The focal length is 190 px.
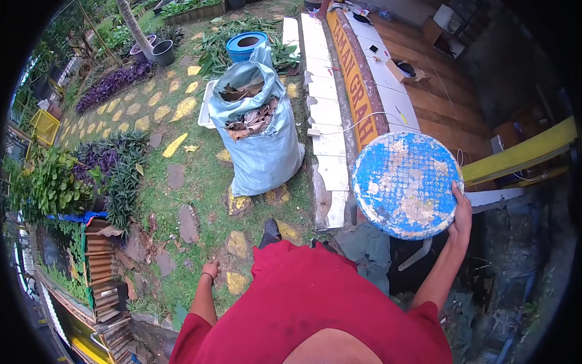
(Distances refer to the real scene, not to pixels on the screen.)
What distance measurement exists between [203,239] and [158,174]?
84.1cm

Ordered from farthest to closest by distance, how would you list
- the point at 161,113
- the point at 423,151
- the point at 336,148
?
the point at 161,113, the point at 336,148, the point at 423,151

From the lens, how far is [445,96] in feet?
5.106

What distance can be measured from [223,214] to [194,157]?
0.674 meters

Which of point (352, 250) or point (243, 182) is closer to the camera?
point (352, 250)

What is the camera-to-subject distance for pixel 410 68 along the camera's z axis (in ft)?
4.935

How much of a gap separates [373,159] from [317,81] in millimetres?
1673

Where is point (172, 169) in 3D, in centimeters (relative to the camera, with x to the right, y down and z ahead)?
(-120.6, -13.7, 167.0)

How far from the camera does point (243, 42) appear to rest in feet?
3.788

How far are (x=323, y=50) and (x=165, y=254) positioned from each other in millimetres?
2931

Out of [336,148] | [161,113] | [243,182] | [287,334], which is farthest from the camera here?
[161,113]

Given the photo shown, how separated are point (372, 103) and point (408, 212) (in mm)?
1238

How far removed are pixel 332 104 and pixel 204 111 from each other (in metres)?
1.284

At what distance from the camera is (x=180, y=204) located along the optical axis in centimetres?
158.3

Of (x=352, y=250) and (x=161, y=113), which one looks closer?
(x=352, y=250)

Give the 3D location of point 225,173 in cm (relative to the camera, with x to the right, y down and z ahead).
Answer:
(-58.5, -8.1, 163.6)

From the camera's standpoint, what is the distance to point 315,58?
1.912m

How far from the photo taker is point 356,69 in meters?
1.496

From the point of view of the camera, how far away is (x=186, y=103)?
6.239ft

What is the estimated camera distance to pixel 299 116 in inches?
73.67

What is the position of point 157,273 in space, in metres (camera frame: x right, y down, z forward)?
(-1.395, 0.940, 1.450)

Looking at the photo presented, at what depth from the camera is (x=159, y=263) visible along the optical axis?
4.909 ft

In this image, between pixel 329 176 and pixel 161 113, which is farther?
pixel 161 113
